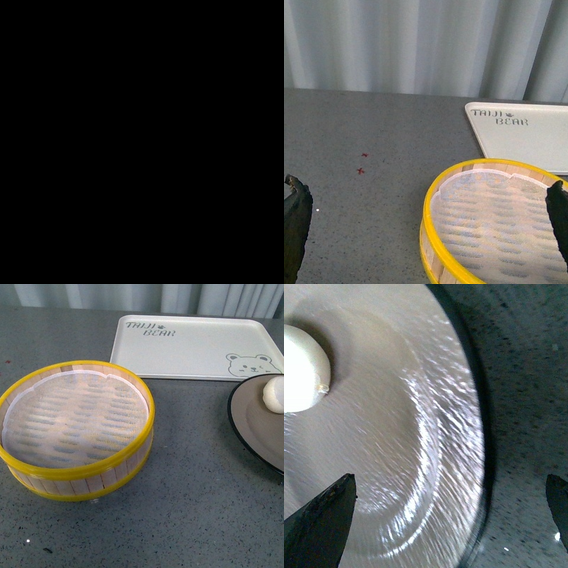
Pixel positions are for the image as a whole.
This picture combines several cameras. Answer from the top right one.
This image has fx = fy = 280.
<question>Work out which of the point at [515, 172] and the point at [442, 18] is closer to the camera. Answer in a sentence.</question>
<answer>The point at [515, 172] is closer to the camera.</answer>
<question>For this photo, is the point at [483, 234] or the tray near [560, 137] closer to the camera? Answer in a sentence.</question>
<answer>Pretty sure it's the point at [483, 234].</answer>
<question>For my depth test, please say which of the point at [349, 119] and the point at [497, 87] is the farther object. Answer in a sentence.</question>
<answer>It's the point at [497, 87].</answer>
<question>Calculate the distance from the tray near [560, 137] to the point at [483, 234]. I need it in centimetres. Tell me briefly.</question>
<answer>About 37.7 cm apart.</answer>
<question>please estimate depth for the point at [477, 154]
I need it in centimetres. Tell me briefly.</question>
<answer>Looks like 55.4 cm.</answer>
